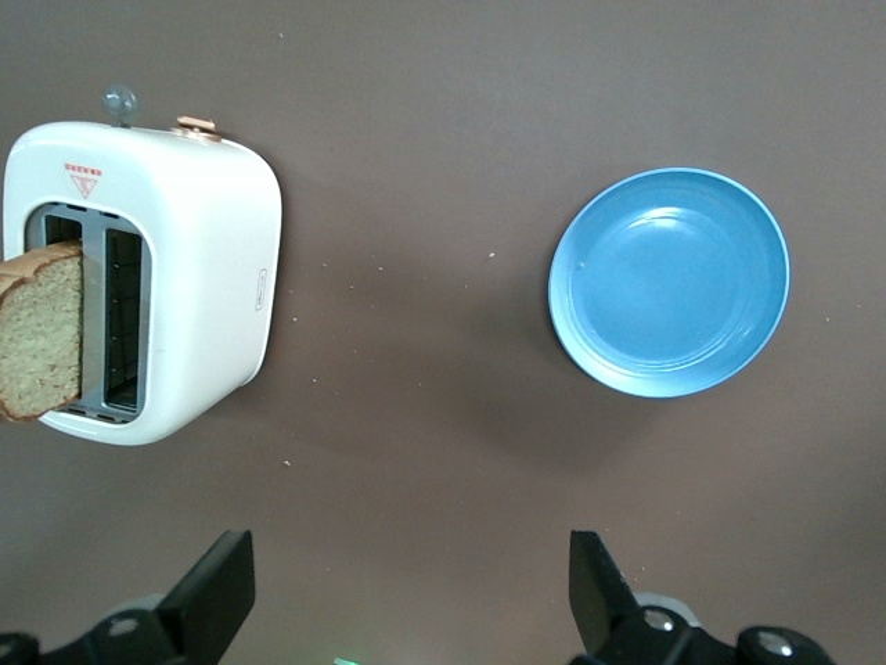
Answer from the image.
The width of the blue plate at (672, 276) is 20 cm.
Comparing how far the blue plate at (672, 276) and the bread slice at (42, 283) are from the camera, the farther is the blue plate.
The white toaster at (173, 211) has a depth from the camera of 34 cm.
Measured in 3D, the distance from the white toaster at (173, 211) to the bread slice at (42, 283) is 9 cm.
